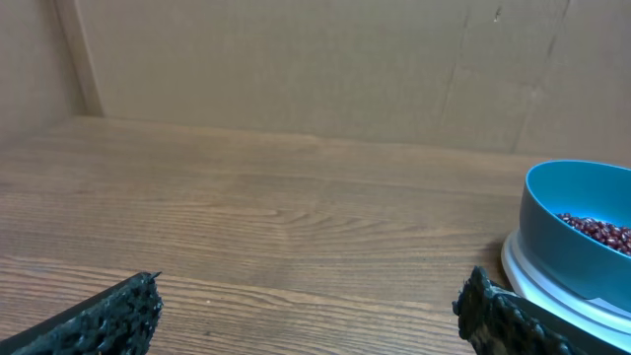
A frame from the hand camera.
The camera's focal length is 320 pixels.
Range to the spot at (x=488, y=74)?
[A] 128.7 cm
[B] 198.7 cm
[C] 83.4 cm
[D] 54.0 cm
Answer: D
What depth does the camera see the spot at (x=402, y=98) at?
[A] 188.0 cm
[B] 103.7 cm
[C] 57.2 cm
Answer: C
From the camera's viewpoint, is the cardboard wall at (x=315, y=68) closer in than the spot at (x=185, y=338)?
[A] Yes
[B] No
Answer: B
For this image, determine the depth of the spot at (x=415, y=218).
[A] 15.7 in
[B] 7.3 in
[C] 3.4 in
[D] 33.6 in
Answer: A
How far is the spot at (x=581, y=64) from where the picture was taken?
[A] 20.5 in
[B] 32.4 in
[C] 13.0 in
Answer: A
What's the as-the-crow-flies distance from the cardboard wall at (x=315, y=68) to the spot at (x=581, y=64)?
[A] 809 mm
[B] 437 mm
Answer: B
